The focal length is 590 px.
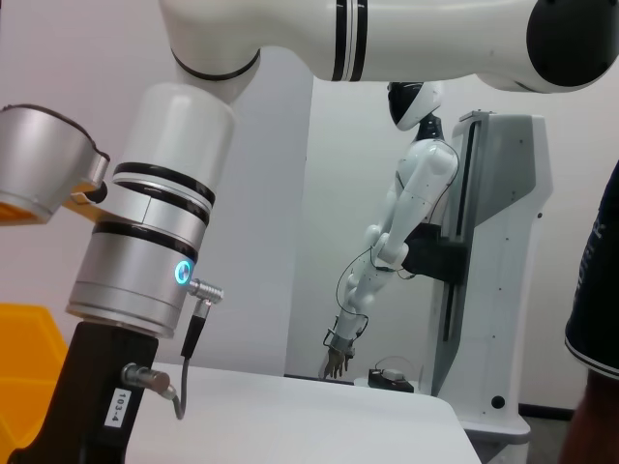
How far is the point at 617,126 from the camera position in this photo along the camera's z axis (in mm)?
2590

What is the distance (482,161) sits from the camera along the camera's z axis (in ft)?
6.108

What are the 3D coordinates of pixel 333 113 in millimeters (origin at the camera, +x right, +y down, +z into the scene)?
(129, -518, 2515)

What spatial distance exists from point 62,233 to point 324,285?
187.8 centimetres

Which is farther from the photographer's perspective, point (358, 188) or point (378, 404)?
point (358, 188)

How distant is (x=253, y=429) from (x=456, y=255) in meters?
1.428

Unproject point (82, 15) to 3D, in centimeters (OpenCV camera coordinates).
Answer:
(-27.4, -27.3, 74.0)

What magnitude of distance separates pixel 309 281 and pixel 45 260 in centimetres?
185.4

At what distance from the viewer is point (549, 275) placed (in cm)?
265.7

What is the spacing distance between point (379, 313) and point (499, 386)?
30.09 inches

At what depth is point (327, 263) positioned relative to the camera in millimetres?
2573

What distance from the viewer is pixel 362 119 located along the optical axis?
2523 millimetres

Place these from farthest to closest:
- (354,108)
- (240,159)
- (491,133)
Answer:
(354,108)
(491,133)
(240,159)

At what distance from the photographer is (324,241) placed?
8.406 ft

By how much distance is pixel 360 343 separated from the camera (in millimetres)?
2628

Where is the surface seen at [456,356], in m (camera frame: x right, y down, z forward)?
(0.495, 0.394, 1.915)

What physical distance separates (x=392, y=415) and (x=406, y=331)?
79.86 inches

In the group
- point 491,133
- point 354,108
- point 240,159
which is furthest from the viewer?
point 354,108

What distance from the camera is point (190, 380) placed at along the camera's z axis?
0.686 m

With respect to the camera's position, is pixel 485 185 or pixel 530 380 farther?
pixel 530 380

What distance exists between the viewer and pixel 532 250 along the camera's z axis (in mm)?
1891

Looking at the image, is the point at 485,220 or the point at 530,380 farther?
the point at 530,380

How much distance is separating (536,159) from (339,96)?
0.930 metres
